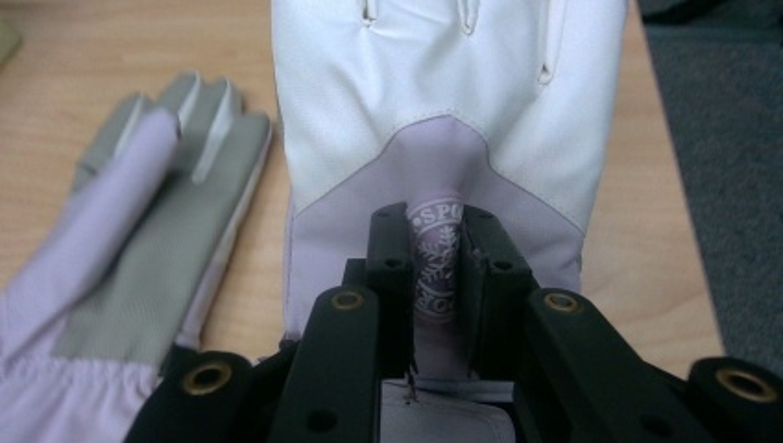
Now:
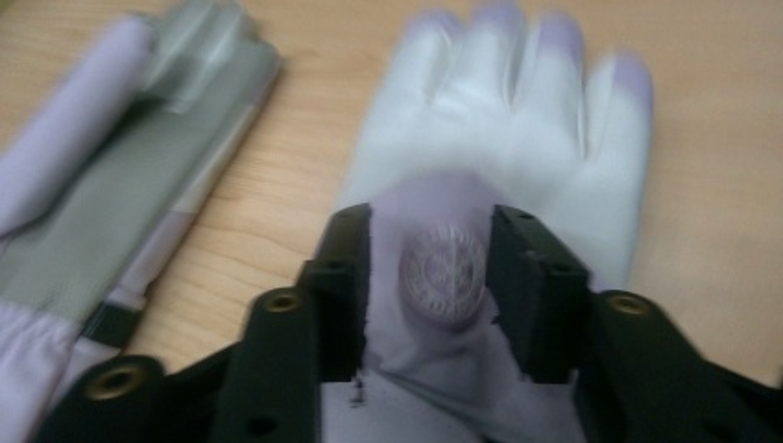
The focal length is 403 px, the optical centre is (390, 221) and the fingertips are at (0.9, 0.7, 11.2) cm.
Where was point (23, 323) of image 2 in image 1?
[111, 373]
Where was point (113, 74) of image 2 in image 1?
[153, 159]
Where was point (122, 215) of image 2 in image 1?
[174, 272]
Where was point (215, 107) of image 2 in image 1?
[231, 173]
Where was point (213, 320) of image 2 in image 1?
[259, 347]
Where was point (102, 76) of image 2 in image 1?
[145, 162]
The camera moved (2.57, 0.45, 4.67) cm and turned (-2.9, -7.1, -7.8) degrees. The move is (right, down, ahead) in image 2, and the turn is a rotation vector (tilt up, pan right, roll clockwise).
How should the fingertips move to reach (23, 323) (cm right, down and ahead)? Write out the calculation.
Match in image 1: (111, 373)
Lens distortion: small
Corrected for the turn = (111, 373) rotated by (2.9, 7.1, 7.8) degrees = (168, 308)
Shift in x = 168 − 23 = 145 px
Pixels from centre = 168 − 390 = -222 px
Depth = (focal length × move right − pixels from centre × move ahead) ÷ shift = (403 × 2.57 − (-222) × 4.67) ÷ 145 = (1035.71 − (-1036.74)) ÷ 145 = 2072.45 ÷ 145 = 14.3 cm
Right of the camera ≈ -13.2 cm
Down from the camera ≈ 3.7 cm
From the fingertips = (right, down, depth) − fingertips = (-13.2, 3.7, 14.3) − (0.9, 0.7, 11.2) = (-14.1, 3.0, 3.1) cm
Between the fingers? no
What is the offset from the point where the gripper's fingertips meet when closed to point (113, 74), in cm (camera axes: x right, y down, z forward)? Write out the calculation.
Match in image 1: (153, 159)
Lens distortion: small
Corrected for the turn = (153, 159) rotated by (2.9, 7.1, 7.8) degrees = (225, 115)
Shift in x = 225 − 113 = 112 px
Pixels from centre = 225 − 390 = -165 px
Depth = (focal length × move right − pixels from centre × move ahead) ÷ shift = (403 × 2.57 − (-165) × 4.67) ÷ 112 = (1035.71 − (-770.55)) ÷ 112 = 1806.26 ÷ 112 = 16.1 cm
Right of the camera ≈ -11.2 cm
Down from the camera ≈ -6.0 cm
From the fingertips = (right, down, depth) − fingertips = (-11.2, -6.0, 16.1) − (0.9, 0.7, 11.2) = (-12.1, -6.7, 4.9) cm
Between the fingers? no
